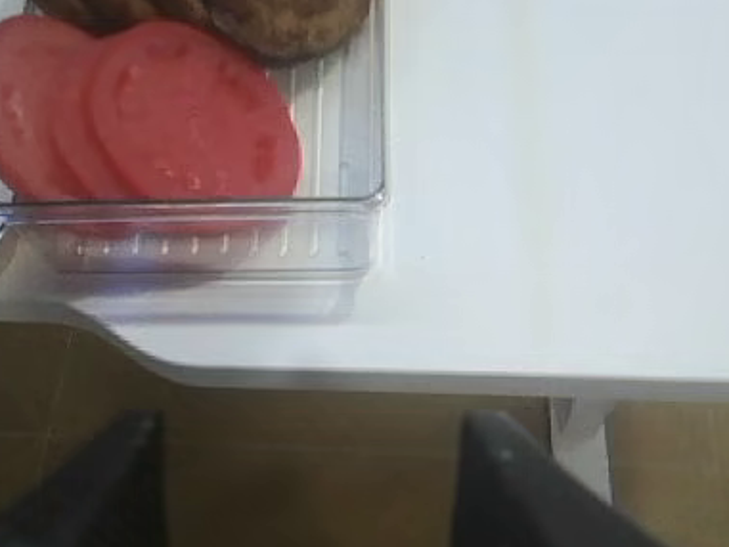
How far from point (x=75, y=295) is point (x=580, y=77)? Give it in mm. 214
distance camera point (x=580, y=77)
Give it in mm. 380
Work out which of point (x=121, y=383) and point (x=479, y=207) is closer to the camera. point (x=479, y=207)
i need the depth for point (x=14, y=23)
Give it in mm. 315
